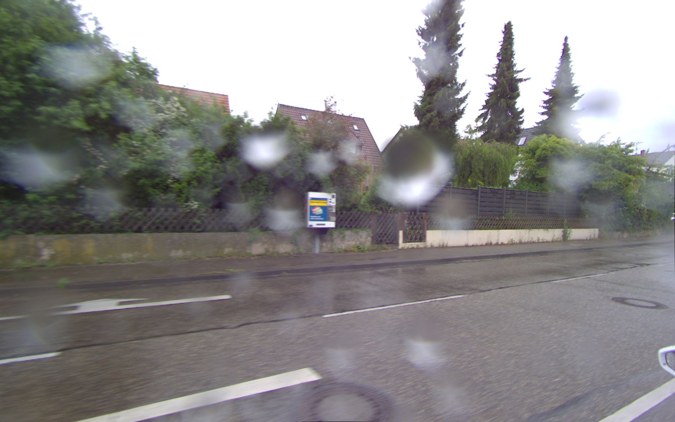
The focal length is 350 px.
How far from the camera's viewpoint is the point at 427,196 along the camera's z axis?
14436mm

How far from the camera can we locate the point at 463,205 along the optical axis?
15.4m

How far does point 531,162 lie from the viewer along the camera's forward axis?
21532 mm

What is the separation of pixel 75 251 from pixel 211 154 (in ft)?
12.4

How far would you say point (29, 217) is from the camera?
24.4 ft

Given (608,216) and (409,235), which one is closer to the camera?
(409,235)

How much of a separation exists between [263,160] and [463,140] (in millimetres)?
15520

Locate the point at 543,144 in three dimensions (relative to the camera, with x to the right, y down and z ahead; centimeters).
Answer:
(1229, -400, 2090)

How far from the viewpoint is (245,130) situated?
10094mm

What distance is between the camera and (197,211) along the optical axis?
954 cm

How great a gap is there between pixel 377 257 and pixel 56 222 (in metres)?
7.77

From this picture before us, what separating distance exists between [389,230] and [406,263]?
4.49 meters

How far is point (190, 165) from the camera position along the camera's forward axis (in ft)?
29.5

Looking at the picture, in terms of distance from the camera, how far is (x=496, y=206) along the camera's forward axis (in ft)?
55.0

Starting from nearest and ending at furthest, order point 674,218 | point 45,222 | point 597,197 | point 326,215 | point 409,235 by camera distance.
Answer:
point 45,222 → point 326,215 → point 409,235 → point 597,197 → point 674,218

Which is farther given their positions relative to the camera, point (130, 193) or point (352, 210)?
point (352, 210)

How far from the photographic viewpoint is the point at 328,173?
11.5 m

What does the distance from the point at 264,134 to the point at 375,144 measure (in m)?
25.8

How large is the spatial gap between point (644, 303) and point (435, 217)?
25.7ft

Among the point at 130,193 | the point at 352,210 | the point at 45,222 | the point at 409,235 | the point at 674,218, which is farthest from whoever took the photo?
the point at 674,218

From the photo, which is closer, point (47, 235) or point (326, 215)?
point (47, 235)

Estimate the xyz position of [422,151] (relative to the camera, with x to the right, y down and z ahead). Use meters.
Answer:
(4.09, -2.94, 17.14)

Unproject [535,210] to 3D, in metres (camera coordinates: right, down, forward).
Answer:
(10.52, -0.14, 18.59)
